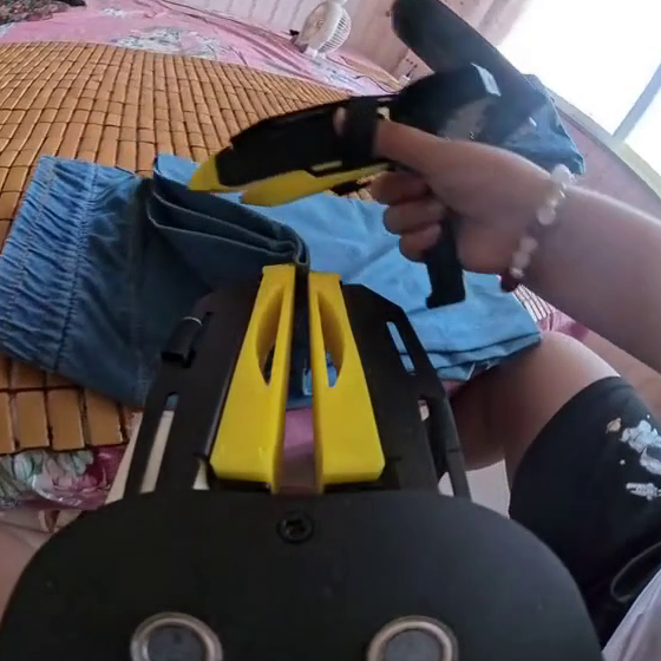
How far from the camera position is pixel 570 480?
0.280 meters

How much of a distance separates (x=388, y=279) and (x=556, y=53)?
7.314ft

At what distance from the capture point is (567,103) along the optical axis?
51.90 inches

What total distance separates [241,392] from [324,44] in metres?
1.549

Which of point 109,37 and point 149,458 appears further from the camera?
point 109,37

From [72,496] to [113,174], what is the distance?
0.285 m

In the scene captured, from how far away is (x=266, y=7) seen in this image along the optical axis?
52.65 inches

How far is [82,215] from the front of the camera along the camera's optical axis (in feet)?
0.688

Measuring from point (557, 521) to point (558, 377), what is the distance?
0.601 ft

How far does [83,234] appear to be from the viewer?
0.205 metres

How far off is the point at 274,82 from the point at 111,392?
2.853ft

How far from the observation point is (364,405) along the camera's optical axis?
7.9cm

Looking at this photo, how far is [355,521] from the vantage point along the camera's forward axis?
54 millimetres

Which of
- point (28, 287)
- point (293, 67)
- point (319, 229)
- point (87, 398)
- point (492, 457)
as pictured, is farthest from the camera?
point (293, 67)

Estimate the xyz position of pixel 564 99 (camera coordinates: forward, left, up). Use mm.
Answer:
(1332, -1409, 1241)

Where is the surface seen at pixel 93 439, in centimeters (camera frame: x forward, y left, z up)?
(18.6, 15.6, -8.1)

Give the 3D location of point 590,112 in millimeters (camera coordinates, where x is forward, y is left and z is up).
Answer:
(1266, -1522, 1126)

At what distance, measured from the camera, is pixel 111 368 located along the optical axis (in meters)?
0.186

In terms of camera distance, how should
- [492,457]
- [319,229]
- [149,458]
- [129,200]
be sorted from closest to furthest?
[149,458], [129,200], [319,229], [492,457]

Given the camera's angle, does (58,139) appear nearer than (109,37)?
Yes

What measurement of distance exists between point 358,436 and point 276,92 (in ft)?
2.780

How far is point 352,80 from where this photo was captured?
1080 mm

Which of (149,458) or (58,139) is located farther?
(58,139)
